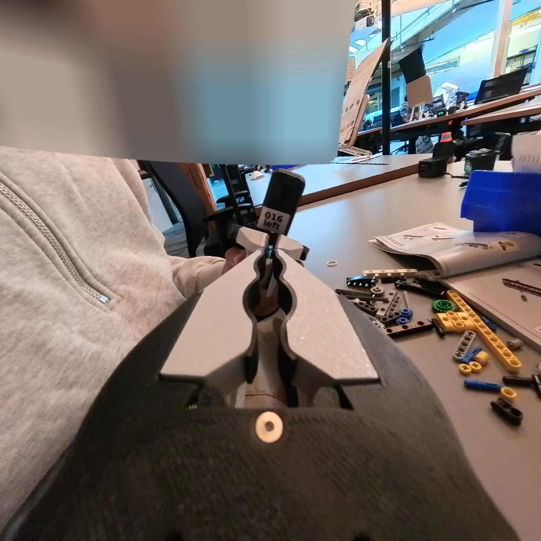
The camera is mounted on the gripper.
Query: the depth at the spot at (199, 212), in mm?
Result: roughly 1294 mm
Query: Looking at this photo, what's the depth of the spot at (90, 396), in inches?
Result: roughly 5.4 in
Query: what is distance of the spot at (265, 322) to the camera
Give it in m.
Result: roughly 0.312 m
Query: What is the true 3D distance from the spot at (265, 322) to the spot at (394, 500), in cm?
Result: roughly 27.5 cm
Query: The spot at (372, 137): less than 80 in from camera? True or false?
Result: false
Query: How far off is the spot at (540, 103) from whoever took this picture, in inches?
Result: roughly 60.3 in
